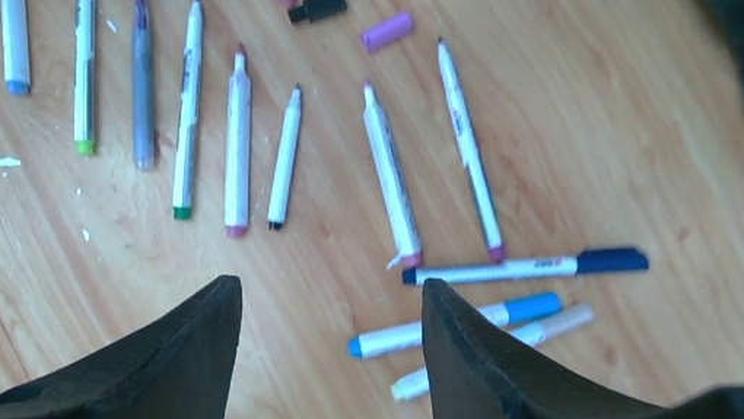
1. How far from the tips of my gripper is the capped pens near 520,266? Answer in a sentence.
From the fingertips, the distance to the capped pens near 520,266 comes to 0.202 metres.
